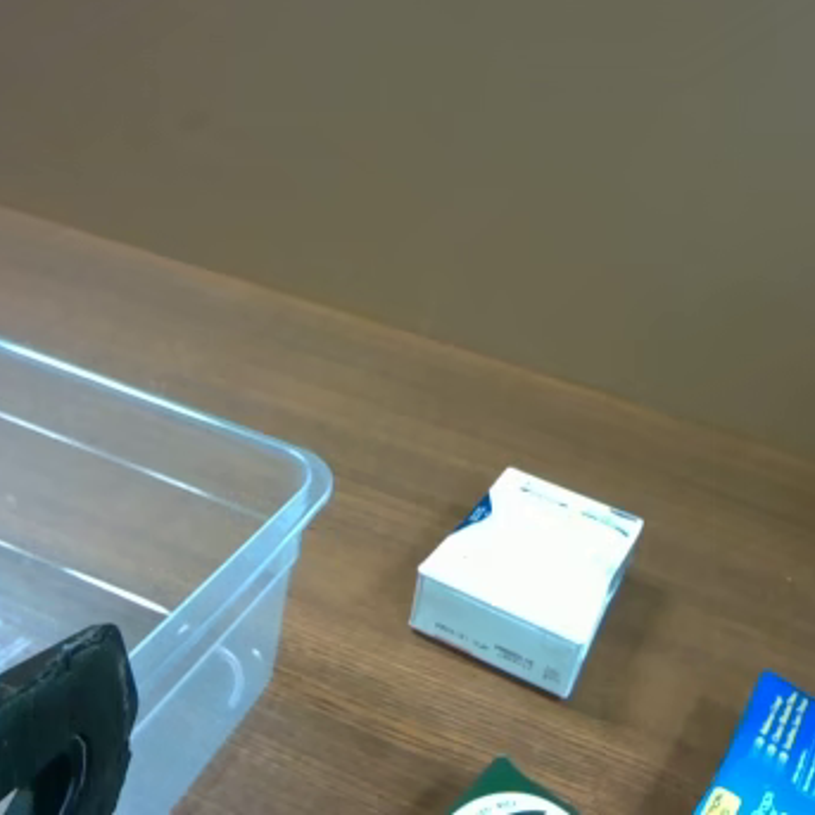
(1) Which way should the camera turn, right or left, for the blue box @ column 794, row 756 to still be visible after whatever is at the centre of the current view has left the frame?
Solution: right
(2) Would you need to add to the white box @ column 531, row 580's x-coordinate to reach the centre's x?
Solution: no
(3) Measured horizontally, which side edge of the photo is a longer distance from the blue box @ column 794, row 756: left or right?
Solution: left
